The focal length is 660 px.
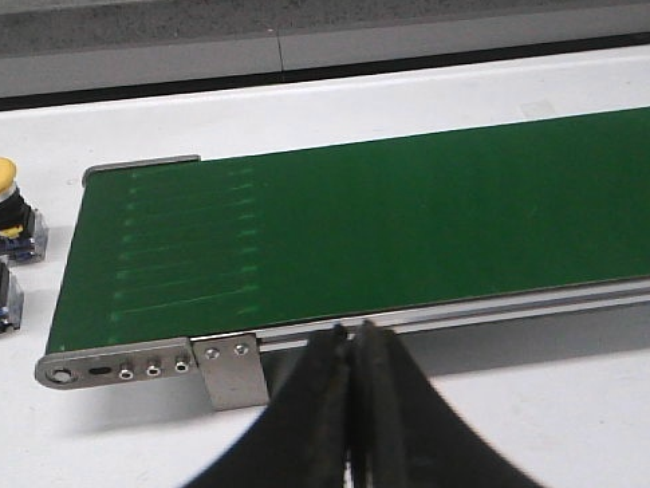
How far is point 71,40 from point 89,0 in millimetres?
43

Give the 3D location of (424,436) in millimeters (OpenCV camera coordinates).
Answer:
(12, 23, 81)

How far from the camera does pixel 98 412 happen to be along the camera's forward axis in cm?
40.4

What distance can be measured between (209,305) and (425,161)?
174mm

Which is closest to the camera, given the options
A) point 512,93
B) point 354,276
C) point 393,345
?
point 393,345

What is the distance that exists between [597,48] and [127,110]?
0.46 meters

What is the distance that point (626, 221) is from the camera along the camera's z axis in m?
0.39

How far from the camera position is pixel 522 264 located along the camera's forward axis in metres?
0.37

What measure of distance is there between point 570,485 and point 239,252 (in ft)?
0.73

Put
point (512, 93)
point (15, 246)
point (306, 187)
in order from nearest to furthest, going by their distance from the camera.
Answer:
1. point (306, 187)
2. point (15, 246)
3. point (512, 93)

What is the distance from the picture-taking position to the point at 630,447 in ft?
1.19

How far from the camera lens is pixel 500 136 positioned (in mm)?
451

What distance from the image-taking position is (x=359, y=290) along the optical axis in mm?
366

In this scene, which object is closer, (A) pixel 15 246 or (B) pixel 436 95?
(A) pixel 15 246

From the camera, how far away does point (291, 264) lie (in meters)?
0.38

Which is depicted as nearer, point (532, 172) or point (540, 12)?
point (532, 172)

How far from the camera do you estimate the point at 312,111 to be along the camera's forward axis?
1.975 feet

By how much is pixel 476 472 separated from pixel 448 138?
39.8 centimetres

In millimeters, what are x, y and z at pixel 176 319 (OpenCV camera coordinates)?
(-80, 41, 360)

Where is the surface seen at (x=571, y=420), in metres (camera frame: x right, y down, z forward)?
(0.142, 0.101, 0.377)

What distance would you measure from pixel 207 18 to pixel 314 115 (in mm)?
126

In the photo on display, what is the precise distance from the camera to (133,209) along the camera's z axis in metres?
0.42
